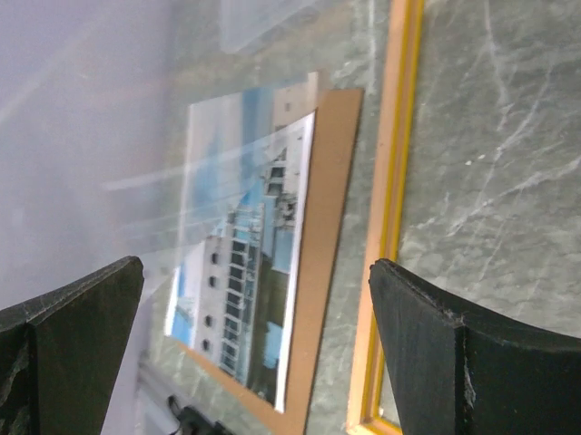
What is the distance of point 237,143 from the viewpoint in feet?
1.81

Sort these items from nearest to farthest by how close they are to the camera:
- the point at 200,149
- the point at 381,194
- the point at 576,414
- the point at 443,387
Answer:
the point at 576,414 < the point at 443,387 < the point at 381,194 < the point at 200,149

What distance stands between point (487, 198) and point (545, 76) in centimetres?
9.4

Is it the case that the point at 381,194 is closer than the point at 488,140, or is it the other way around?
the point at 488,140

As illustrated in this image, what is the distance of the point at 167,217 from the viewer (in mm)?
711

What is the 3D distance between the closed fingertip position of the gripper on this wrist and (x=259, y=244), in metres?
0.36

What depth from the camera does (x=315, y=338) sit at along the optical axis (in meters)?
0.43

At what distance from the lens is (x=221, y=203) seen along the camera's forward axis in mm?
575

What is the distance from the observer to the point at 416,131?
0.36 m

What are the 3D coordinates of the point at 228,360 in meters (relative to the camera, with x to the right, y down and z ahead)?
(-0.087, 0.198, 0.542)

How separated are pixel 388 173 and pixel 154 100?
55.5 centimetres

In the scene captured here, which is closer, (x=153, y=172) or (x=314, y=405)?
(x=314, y=405)

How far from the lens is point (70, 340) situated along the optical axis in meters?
0.09

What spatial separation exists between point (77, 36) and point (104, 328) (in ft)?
2.31

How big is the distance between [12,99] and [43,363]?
66.7 centimetres

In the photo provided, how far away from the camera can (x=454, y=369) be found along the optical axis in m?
0.08

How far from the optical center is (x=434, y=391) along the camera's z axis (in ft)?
0.30

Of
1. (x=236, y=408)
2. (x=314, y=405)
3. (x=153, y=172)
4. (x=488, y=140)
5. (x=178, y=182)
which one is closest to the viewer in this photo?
(x=488, y=140)

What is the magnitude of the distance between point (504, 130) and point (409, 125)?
8.1 centimetres

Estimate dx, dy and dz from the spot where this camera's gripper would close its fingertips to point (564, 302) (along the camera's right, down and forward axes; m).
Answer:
(0.198, 0.039, 0.124)

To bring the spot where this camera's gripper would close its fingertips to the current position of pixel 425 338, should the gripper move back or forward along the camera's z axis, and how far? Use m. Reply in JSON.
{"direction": "back", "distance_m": 0.051}

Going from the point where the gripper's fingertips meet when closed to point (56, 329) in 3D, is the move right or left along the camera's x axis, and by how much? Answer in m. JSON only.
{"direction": "left", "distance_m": 0.040}

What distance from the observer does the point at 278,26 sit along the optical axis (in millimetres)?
457

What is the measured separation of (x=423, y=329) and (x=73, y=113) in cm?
71.0

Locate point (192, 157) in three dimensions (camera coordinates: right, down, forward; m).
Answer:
(-0.166, -0.101, 0.654)

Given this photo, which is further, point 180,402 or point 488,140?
point 180,402

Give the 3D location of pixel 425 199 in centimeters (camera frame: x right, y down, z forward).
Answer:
(11.7, -1.6, 34.9)
